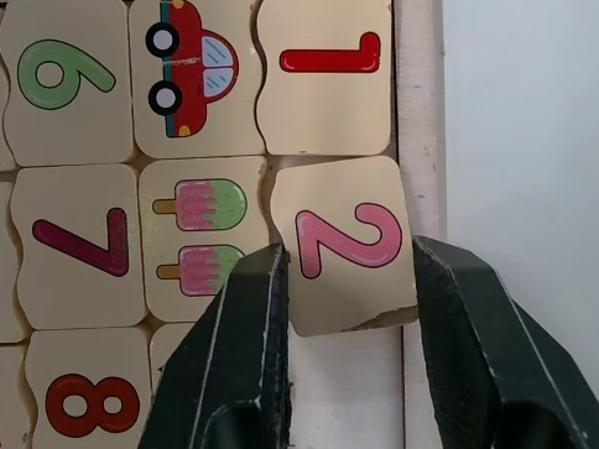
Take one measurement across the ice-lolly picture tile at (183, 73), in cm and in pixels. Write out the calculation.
True size ≈ 2.8 cm
Edges: (133, 76), (261, 70)
Apparent size = √((261 - 133)² + (76 - 70)²) = 128 px
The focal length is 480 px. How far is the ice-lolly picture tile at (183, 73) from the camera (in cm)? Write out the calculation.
Depth = focal length · true size / apparent size = 480 · 2.8 / 128 = 10.5 cm
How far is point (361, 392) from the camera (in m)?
0.106
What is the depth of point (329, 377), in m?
0.106
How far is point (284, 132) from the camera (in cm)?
10.2
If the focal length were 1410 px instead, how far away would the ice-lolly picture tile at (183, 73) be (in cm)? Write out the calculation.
Depth = focal length · true size / apparent size = 1410 · 2.8 / 128 = 30.8 cm
